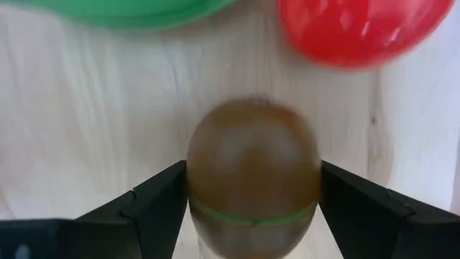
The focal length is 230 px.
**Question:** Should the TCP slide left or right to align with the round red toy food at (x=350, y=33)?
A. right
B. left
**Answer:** A.

